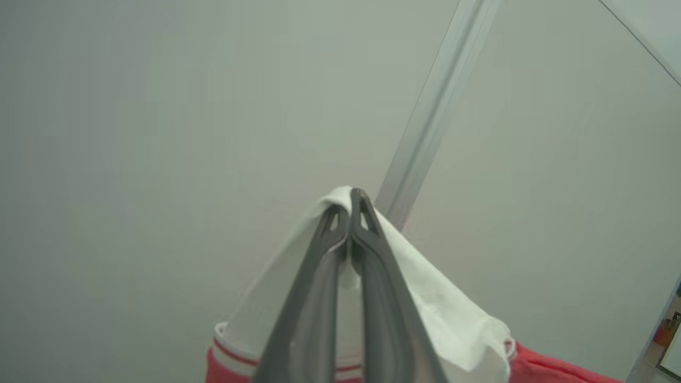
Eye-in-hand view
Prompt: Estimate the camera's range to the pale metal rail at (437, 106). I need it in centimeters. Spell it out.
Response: thirty-eight centimetres

